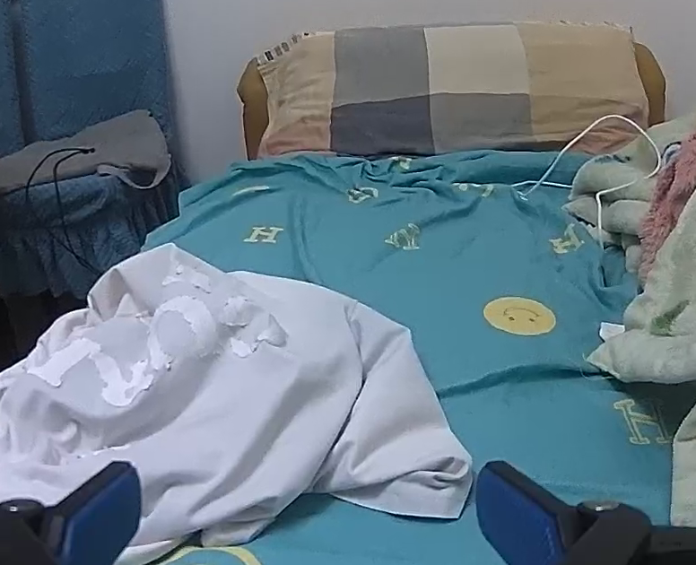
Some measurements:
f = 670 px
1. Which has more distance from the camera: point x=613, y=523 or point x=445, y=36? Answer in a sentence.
It would be point x=445, y=36.
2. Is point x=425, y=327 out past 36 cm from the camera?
yes
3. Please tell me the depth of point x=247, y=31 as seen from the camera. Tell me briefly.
139.2 cm.
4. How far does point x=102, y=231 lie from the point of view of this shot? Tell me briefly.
Roughly 116.4 cm from the viewpoint.
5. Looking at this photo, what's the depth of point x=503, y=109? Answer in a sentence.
I'd say 107.4 cm.
